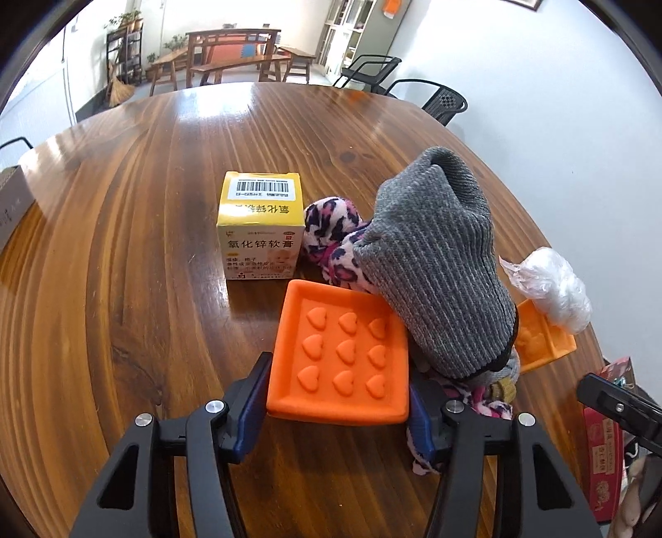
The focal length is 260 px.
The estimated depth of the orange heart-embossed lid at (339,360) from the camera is 3.7 inches.
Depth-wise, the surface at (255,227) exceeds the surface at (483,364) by 1.1 inches.
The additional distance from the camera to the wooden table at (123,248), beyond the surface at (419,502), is 1.3 inches.
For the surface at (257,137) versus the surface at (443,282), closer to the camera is the surface at (443,282).
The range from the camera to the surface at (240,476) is 4.0 inches.
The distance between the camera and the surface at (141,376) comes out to 4.4 inches.
